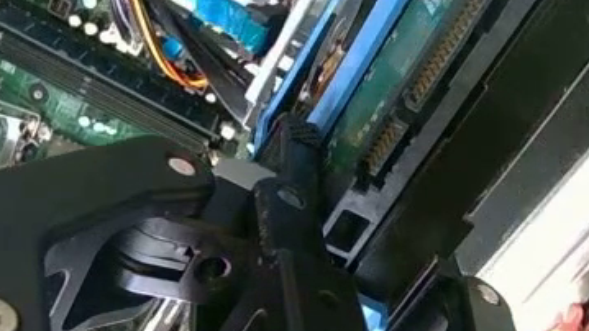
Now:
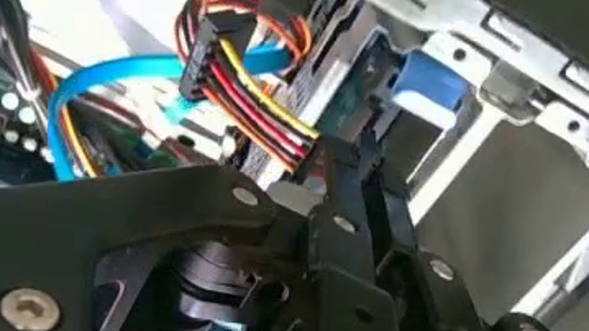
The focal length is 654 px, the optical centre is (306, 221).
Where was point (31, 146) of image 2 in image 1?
[92, 31]
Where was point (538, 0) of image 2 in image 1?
out of view
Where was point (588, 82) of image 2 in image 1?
out of view
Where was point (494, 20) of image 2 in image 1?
out of view
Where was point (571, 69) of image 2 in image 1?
out of view
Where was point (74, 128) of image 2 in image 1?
out of view
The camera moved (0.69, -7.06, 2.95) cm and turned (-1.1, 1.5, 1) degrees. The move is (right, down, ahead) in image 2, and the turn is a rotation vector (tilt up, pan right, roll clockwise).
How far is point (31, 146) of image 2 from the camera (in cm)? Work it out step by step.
Match in image 1: (92, 31)
Lens distortion: small
Corrected for the turn = (92, 31) rotated by (1.1, -1.5, -1) degrees = (68, 19)
Shift in y = 19 − 146 = -127 px
Pixels from centre = 19 − 221 = -202 px
Depth = (focal length × move down − pixels from centre × move ahead) ÷ shift = (654 × (-7.06) − (-202) × 2.95) ÷ (-127) = (-4617.24 − (-595.9)) ÷ (-127) = -4021.34 ÷ (-127) = 31.7 cm
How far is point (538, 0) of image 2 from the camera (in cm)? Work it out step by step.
Match in image 1: out of view, so can't triangulate
Estimated depth ≈ 13.1 cm
